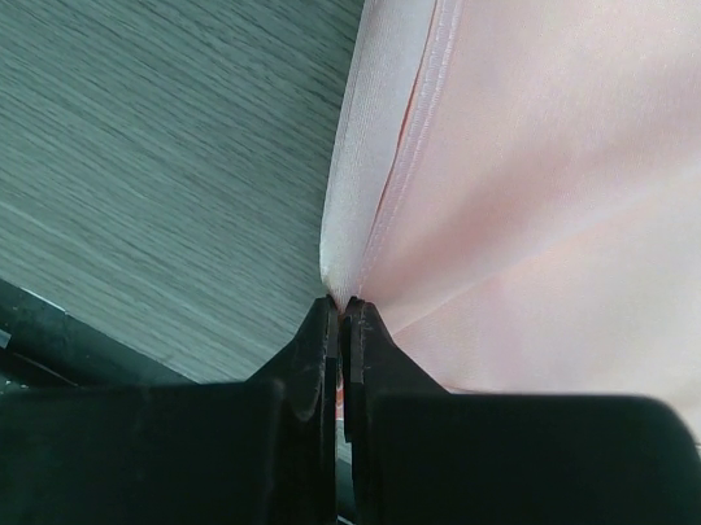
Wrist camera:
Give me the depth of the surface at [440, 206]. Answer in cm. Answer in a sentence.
Along the camera's viewing axis, the surface at [440, 206] is 16.2 cm out.
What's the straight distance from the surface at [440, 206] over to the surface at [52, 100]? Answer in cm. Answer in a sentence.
In the real scene, the surface at [440, 206] and the surface at [52, 100] are separated by 13.0 cm, point to point.
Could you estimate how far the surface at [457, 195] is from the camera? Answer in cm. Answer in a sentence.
The picture puts the surface at [457, 195] at a depth of 16.1 cm.
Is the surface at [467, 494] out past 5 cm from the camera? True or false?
False
